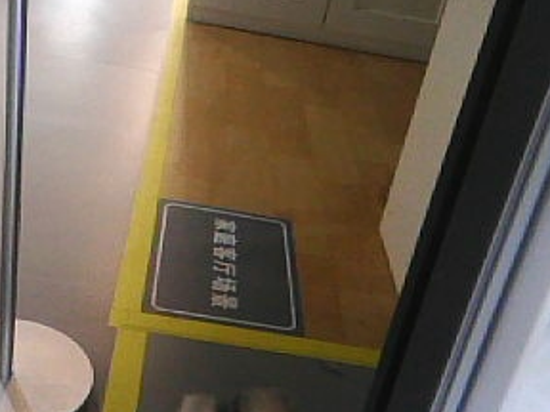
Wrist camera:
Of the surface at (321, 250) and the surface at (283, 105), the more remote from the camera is the surface at (283, 105).
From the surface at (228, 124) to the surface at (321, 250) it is 0.76 meters.
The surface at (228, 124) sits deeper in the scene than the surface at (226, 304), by 0.92 meters.
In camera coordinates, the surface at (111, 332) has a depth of 1.83 meters.
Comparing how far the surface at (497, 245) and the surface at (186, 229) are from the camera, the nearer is the surface at (497, 245).
